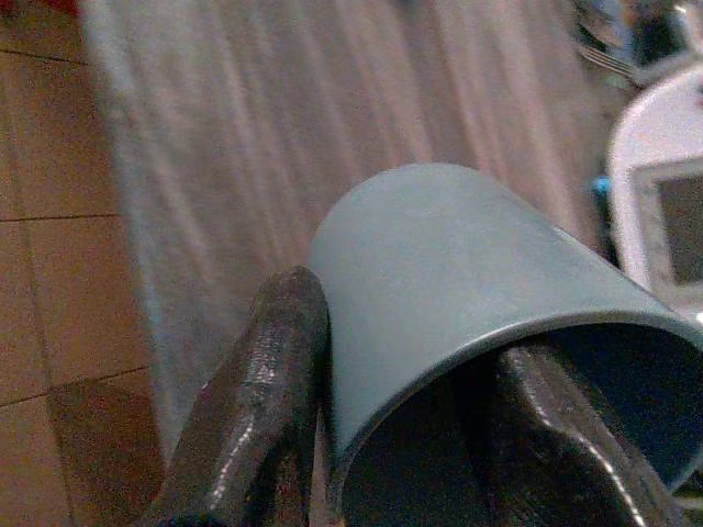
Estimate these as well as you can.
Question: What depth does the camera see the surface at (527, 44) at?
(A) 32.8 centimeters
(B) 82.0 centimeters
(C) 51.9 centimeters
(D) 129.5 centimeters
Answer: (A) 32.8 centimeters

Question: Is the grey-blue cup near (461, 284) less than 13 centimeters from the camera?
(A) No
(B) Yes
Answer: (B) Yes

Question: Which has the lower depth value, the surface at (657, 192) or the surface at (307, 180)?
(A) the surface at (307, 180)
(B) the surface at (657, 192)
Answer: (A) the surface at (307, 180)

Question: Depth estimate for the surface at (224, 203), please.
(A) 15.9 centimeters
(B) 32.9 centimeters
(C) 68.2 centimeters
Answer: (A) 15.9 centimeters

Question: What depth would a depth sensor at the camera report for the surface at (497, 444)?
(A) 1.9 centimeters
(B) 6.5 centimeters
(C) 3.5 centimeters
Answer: (B) 6.5 centimeters

